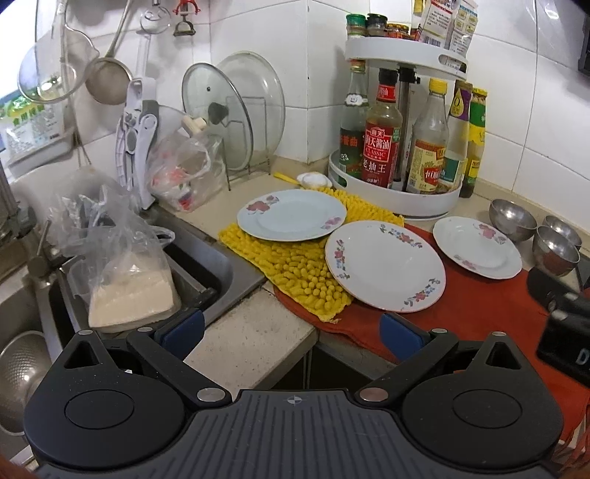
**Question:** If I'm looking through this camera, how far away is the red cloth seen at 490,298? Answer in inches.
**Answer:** 12.4 in

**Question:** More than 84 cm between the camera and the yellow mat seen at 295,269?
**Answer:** No

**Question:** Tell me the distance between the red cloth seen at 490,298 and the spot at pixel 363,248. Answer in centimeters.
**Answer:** 20.6 cm

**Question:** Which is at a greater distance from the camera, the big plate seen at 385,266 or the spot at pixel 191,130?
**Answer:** The spot at pixel 191,130

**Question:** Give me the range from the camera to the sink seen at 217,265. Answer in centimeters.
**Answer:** 39.6 cm

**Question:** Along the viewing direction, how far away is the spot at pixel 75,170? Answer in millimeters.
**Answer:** 461 mm

